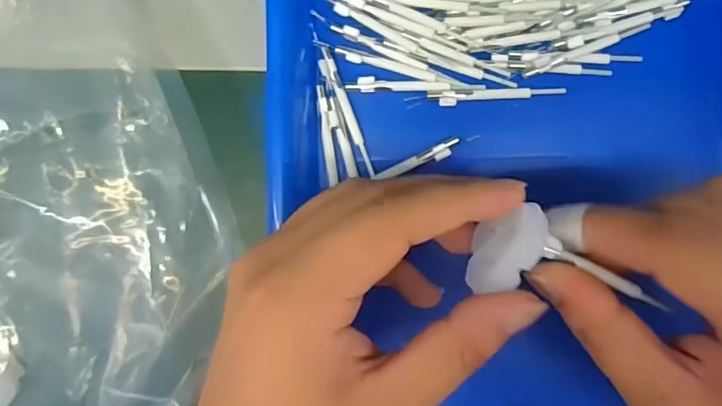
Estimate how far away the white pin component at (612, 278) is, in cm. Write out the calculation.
Opposite edges: (543, 249), (666, 306)
Physical span ~ 4.8 cm
Apparent span = sqrt((666 - 543)**2 + (306 - 249)**2) = 136 px
Focal length ~ 520 px
Depth = focal length * physical span / apparent span = 520 * 4.8 / 136 = 18.4 cm
